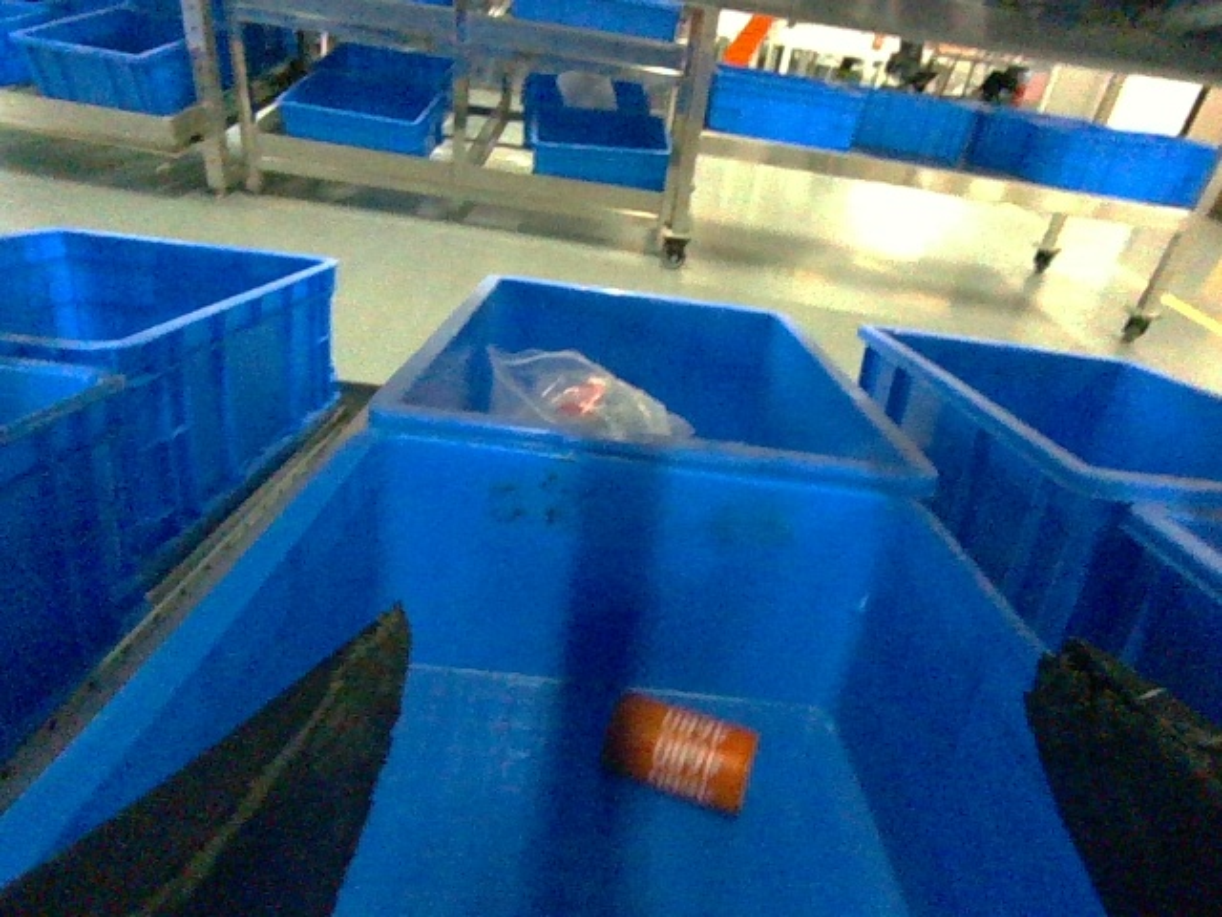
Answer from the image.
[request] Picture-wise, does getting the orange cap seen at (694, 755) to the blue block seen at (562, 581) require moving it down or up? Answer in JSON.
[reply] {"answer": "up"}
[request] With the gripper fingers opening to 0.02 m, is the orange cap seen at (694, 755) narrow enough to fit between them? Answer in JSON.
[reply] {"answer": false}
